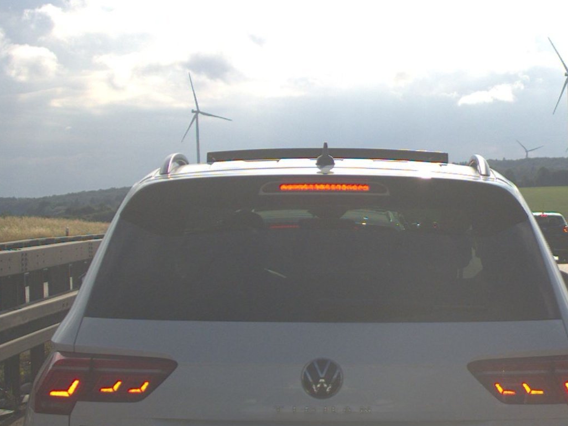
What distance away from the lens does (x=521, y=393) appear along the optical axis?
508 cm

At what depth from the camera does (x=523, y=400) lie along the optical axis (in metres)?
5.11

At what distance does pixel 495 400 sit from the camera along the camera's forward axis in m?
5.13

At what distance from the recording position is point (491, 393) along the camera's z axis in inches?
199

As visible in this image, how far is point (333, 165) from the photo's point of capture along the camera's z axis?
21.6 ft

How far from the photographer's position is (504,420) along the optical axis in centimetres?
500

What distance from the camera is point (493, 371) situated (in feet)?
16.6

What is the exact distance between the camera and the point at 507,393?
5104mm

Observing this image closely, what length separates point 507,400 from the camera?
5.06 meters
